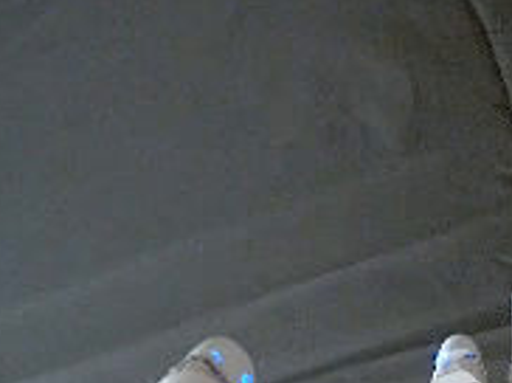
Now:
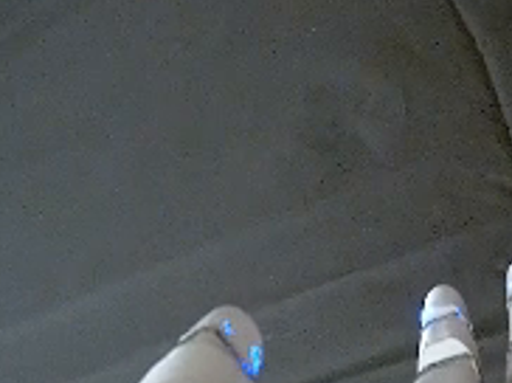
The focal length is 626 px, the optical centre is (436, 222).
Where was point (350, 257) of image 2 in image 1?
[357, 245]
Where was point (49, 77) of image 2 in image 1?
[56, 53]
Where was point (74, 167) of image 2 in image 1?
[82, 146]
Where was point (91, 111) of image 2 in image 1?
[99, 89]
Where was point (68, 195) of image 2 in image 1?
[77, 174]
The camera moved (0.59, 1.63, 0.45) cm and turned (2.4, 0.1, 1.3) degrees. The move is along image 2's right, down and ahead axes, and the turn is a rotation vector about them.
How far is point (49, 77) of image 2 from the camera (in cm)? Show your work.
In image 1: (56, 53)
Lens distortion: small, but non-square pixels can throw off triangulation
Depth by eye: about 82.8 cm
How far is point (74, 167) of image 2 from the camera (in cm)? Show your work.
In image 1: (82, 146)
Lens distortion: small, but non-square pixels can throw off triangulation
Depth by eye: about 73.8 cm
